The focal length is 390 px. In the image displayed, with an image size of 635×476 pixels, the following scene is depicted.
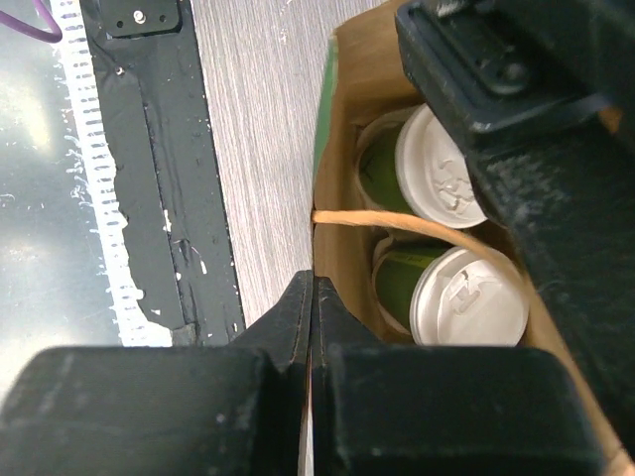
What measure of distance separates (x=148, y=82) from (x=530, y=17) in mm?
383

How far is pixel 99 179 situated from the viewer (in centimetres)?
38.1

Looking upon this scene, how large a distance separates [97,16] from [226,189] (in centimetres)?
20.0

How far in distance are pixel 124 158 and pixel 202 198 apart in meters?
0.09

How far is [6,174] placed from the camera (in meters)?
0.38

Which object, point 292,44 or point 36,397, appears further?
point 292,44

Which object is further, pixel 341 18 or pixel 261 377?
pixel 341 18

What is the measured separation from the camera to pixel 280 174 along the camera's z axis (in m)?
0.39

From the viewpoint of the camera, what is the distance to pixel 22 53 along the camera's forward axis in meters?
0.36

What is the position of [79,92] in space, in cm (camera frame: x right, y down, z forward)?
(-23.0, -14.0, 37.0)

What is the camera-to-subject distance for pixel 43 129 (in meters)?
0.37

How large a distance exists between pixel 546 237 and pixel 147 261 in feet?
1.29

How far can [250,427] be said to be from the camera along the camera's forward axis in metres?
0.04

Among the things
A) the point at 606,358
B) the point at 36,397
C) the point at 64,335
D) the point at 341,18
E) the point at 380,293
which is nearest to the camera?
the point at 36,397

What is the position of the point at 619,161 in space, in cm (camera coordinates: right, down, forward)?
(4.8, -1.2, 6.2)

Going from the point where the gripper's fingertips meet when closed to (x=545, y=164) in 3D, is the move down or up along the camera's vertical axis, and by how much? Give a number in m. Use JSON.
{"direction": "up", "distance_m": 0.031}

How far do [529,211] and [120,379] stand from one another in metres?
0.06

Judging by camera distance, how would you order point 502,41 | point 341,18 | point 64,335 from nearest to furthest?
point 502,41 < point 341,18 < point 64,335

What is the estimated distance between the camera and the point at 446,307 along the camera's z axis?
9.94 inches

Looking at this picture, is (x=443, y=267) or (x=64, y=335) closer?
(x=443, y=267)

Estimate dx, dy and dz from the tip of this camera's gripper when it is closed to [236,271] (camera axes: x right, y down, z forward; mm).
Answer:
(-81, 16, 248)

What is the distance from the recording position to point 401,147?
0.24 meters

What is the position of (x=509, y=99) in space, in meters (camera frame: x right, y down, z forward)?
(0.034, -0.025, 0.069)

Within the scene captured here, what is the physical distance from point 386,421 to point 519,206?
49 mm

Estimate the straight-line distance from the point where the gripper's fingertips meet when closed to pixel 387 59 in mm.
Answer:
146

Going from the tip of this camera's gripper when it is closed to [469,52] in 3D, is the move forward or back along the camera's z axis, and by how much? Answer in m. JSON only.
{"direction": "back", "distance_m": 0.072}

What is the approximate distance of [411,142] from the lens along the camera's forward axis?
237mm
